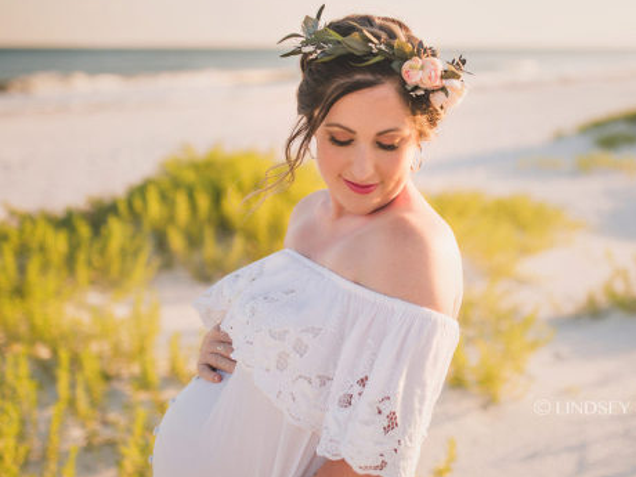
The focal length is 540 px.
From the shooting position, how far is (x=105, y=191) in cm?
848

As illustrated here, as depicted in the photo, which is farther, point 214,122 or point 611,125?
point 214,122

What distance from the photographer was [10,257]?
3898 millimetres

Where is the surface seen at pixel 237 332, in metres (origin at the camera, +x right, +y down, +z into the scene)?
(-0.20, 0.24, 1.43)

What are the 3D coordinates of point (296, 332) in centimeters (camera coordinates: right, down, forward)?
(-5, 22, 131)

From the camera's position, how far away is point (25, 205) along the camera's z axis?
7821 mm

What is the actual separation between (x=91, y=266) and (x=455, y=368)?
293 cm

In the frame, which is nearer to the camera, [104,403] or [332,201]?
[332,201]

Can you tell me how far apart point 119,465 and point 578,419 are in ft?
7.88

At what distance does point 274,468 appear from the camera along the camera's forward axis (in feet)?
4.81

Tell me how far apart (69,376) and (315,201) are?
2461mm

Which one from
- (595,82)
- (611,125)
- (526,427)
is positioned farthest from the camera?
(595,82)

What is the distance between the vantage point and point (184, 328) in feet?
13.4

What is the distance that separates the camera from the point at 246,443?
1483mm

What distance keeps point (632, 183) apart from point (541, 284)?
170 inches

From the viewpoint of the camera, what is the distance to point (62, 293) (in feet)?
12.9

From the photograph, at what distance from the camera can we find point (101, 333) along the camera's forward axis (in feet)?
11.4

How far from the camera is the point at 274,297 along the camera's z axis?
1392mm

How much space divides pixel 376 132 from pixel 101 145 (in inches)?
473

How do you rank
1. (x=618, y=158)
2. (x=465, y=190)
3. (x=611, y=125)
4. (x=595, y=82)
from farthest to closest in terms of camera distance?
(x=595, y=82) > (x=611, y=125) > (x=618, y=158) > (x=465, y=190)

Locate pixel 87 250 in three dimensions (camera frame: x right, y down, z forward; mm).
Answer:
(-1801, 97, 4597)

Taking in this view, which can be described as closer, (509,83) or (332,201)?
(332,201)

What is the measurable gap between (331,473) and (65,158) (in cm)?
1099
